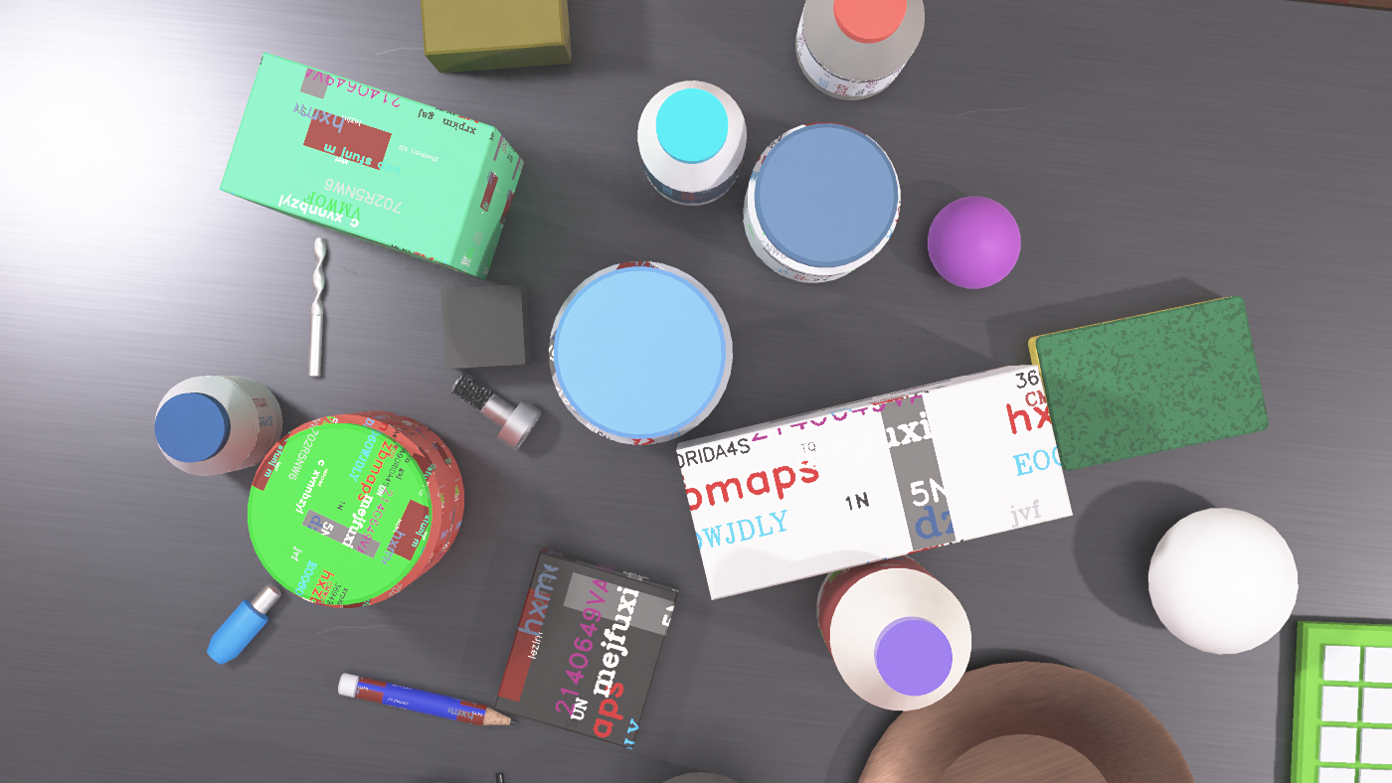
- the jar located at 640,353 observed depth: 953 mm.
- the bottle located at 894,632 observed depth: 878 mm.
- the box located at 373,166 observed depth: 899 mm.
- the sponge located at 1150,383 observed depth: 1024 mm.
